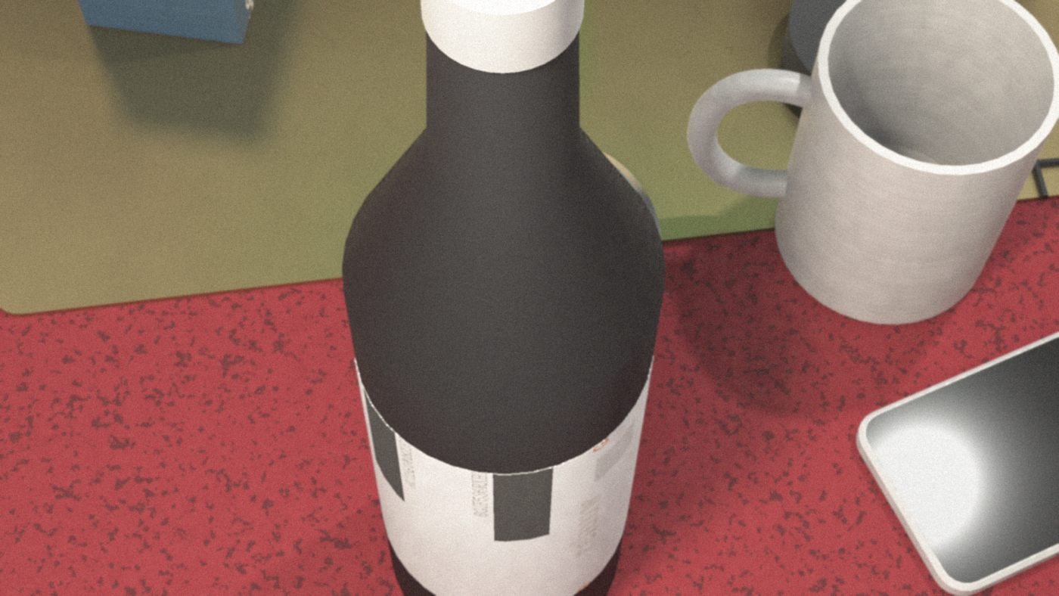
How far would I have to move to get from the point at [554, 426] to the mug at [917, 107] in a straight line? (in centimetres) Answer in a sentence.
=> I get 27.0 centimetres.
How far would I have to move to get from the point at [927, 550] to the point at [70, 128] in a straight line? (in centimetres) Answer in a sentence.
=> I get 34.2 centimetres.
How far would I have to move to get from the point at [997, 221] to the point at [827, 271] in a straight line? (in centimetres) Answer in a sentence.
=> I get 6.1 centimetres.
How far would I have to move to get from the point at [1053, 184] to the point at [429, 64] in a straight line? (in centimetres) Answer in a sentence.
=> I get 37.2 centimetres.
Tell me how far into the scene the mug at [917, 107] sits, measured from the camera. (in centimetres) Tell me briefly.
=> 61.2 centimetres, roughly.
